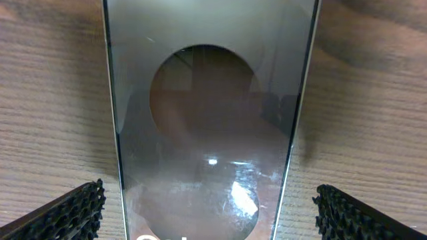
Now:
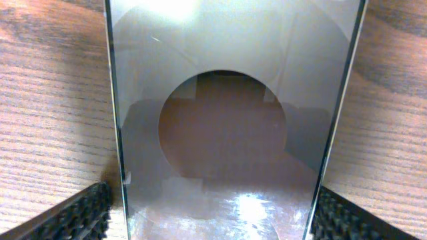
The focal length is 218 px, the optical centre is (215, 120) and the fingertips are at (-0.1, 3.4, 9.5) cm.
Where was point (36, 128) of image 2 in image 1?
[36, 102]
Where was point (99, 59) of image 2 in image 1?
[95, 38]
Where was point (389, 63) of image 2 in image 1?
[348, 41]
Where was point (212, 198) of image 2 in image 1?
[199, 164]
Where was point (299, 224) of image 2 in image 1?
[276, 184]
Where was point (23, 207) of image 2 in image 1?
[24, 178]
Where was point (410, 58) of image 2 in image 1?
[364, 36]
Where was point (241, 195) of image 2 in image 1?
[224, 159]
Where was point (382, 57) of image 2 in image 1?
[341, 35]
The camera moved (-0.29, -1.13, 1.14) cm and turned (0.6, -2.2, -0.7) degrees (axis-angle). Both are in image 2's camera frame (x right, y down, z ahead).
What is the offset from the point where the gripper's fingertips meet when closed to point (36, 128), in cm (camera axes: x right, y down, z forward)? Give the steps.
Match in image 1: (36, 102)
Lens distortion: small
With the camera's turn undone = (36, 102) rotated by (-0.6, 2.2, 0.7) degrees = (50, 103)
Disparity in y = 103 − 128 = -25 px
Pixels from centre = 103 − 120 = -17 px
Depth = (focal length × move down − pixels from centre × move ahead) ÷ disparity = (218 × (-1.13) − (-17) × 1.14) ÷ (-25) = (-246.34 − (-19.38)) ÷ (-25) = -226.96 ÷ (-25) = 9.1 cm
Right of the camera = (x − centre x) × depth ÷ focal length = (36 − 215) × 9.1 ÷ 218 = -7.5 cm
Down from the camera = (y − centre y) × depth ÷ focal length = (128 − 120) × 9.1 ÷ 218 = 0.3 cm
From the fingertips = (right, down, depth) − fingertips = (-7.5, 0.3, 9.1) − (-0.1, 3.4, 9.5) = (-7.4, -3.1, -0.4) cm
Between the fingers? no
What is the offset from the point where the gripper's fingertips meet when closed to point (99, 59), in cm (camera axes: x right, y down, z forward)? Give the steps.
Match in image 1: (95, 38)
Lens distortion: small
With the camera's turn undone = (95, 38) rotated by (-0.6, 2.2, 0.7) degrees = (107, 41)
Disparity in y = 41 − 59 = -18 px
Pixels from centre = 41 − 120 = -79 px
Depth = (focal length × move down − pixels from centre × move ahead) ÷ disparity = (218 × (-1.13) − (-79) × 1.14) ÷ (-18) = (-246.34 − (-90.06)) ÷ (-18) = -156.28 ÷ (-18) = 8.7 cm
Right of the camera = (x − centre x) × depth ÷ focal length = (99 − 215) × 8.7 ÷ 218 = -4.6 cm
Down from the camera = (y − centre y) × depth ÷ focal length = (59 − 120) × 8.7 ÷ 218 = -2.4 cm
From the fingertips = (right, down, depth) − fingertips = (-4.6, -2.4, 8.7) − (-0.1, 3.4, 9.5) = (-4.5, -5.8, -0.8) cm
Between the fingers? no
